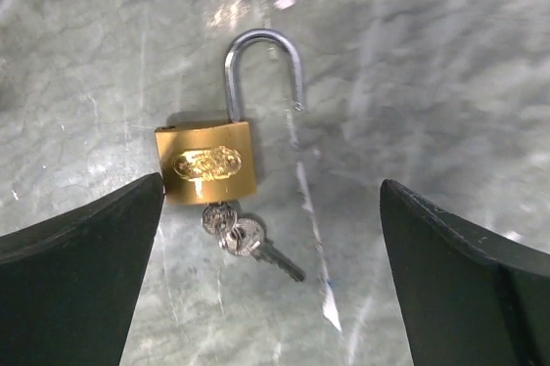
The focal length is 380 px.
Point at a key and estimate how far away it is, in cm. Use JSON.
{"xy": [219, 218], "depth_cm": 16.9}
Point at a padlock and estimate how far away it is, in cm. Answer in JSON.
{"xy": [206, 158], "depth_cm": 14.9}
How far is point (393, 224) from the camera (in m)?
0.13
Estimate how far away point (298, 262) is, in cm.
17.5
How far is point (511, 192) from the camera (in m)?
0.17
